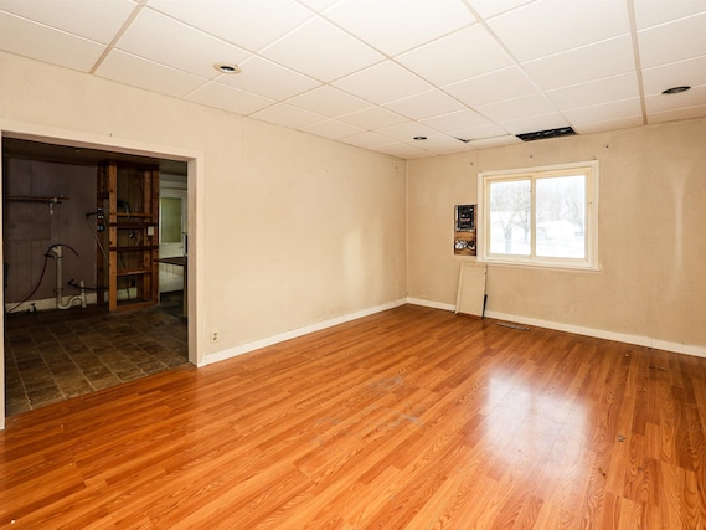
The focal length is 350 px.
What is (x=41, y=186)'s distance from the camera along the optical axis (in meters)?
6.56

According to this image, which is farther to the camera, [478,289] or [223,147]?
[478,289]

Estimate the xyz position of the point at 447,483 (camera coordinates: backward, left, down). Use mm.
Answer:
(-2068, -562, 1290)

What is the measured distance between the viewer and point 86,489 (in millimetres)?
2089

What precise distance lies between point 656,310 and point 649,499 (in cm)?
330

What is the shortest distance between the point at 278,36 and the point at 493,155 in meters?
4.19

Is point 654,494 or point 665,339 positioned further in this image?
point 665,339

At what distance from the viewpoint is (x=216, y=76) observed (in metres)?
3.11

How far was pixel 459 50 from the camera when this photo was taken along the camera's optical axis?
2.57 meters

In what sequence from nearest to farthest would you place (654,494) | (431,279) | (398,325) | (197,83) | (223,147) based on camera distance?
(654,494) → (197,83) → (223,147) → (398,325) → (431,279)

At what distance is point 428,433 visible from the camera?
2.58m

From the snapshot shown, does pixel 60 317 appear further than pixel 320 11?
Yes

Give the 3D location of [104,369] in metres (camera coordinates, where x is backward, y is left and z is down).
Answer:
(-3.81, 2.56, 1.08)

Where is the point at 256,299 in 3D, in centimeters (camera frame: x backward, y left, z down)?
(-442, 118, 43)

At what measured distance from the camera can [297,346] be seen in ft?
14.8

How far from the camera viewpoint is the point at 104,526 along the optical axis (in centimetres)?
182

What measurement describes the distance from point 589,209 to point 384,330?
332 centimetres

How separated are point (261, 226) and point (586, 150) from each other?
14.6 ft

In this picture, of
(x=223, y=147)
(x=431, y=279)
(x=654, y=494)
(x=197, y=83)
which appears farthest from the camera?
(x=431, y=279)

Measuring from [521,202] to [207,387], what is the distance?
16.2 ft

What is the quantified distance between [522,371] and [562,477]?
5.42 feet

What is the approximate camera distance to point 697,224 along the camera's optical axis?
3.95 meters

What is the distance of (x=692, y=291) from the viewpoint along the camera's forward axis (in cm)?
401
